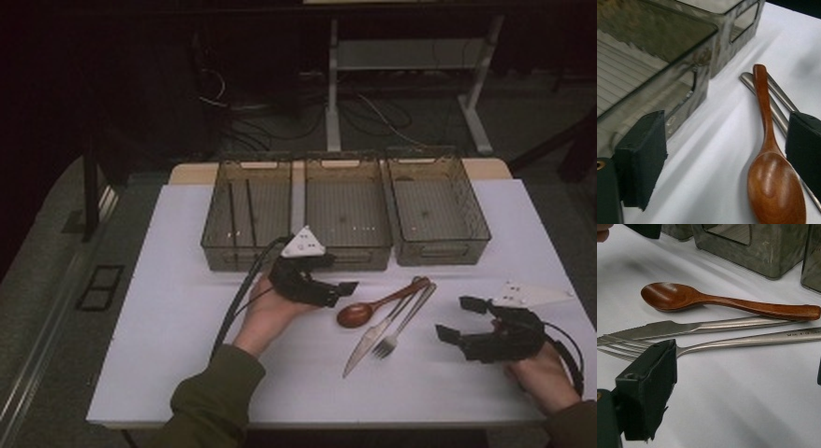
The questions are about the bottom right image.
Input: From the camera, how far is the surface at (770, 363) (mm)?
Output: Approx. 156 millimetres
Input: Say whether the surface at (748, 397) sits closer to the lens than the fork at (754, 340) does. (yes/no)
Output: Yes
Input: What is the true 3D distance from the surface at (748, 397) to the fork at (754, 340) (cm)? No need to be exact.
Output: Approx. 5 centimetres
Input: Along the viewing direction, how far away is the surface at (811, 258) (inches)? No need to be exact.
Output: Approx. 7 inches
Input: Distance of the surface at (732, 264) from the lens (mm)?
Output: Approx. 259 millimetres
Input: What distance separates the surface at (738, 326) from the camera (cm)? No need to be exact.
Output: Approx. 18 centimetres
